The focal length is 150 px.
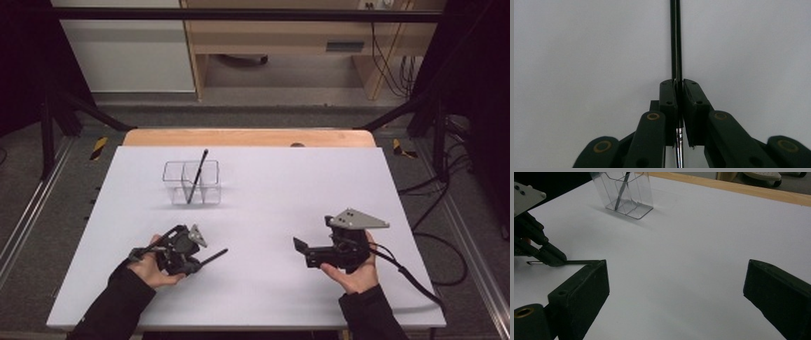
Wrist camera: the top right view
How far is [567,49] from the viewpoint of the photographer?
11.3 centimetres

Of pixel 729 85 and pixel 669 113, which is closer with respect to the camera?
pixel 669 113

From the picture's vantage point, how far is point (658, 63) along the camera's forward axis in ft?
0.37

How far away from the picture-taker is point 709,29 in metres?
0.11

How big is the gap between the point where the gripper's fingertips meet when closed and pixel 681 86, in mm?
15

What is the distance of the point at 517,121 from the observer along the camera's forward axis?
0.11 meters

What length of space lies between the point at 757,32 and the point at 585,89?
0.441 feet

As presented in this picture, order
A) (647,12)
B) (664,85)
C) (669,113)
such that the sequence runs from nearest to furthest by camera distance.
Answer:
(669,113), (664,85), (647,12)

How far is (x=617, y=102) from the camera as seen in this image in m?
0.11

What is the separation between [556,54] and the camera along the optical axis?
11.3 centimetres

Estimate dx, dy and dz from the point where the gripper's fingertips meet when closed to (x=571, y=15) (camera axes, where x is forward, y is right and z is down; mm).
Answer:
(0, -78, -59)

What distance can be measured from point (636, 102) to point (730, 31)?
87 mm

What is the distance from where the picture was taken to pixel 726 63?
11.1 cm

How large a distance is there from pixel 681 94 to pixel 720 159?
0.04 m

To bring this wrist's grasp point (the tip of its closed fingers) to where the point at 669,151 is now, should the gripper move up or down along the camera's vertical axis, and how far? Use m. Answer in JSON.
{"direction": "down", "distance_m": 0.036}

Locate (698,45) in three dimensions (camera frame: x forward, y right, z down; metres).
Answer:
(0.112, 0.026, -0.029)

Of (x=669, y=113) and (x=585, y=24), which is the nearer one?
(x=669, y=113)

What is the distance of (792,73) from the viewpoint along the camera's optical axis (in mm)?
110

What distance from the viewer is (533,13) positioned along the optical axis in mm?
114

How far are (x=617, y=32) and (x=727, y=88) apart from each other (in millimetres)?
91

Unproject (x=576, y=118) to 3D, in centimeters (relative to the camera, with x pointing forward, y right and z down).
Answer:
(11.1, -6.3, 2.6)

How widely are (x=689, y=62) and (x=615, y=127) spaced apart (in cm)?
7.2

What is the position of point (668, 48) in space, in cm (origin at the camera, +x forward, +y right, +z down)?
(11.2, 0.4, -2.6)

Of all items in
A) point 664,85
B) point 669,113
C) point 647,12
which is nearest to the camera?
point 669,113

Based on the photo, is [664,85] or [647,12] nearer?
[664,85]

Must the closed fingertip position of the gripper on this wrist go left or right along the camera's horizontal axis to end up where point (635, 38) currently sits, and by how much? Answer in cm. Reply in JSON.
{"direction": "left", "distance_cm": 3.0}

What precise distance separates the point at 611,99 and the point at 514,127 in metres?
0.07
